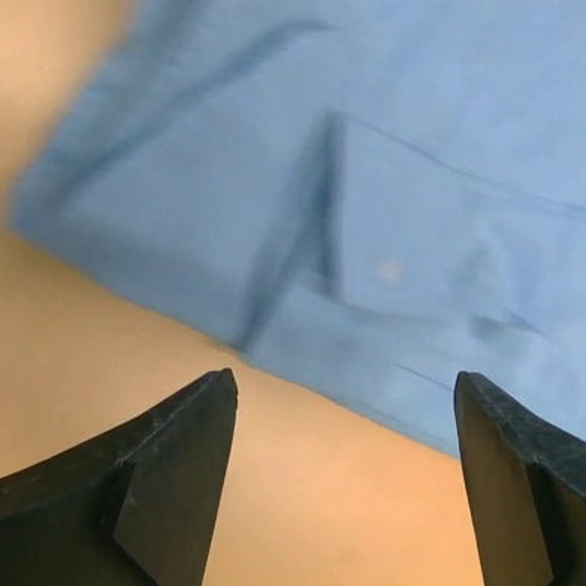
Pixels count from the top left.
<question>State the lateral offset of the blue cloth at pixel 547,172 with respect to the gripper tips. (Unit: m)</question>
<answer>Measured left/right from the fingertips, the blue cloth at pixel 547,172 sits 0.084 metres to the right.</answer>
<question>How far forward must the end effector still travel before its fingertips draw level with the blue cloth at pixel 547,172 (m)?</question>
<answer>The approach-axis offset between the TCP and the blue cloth at pixel 547,172 is 0.126 metres.</answer>
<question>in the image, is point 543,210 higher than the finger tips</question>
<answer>Yes.</answer>
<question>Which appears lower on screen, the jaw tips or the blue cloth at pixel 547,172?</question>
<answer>The jaw tips are lower in the image.</answer>
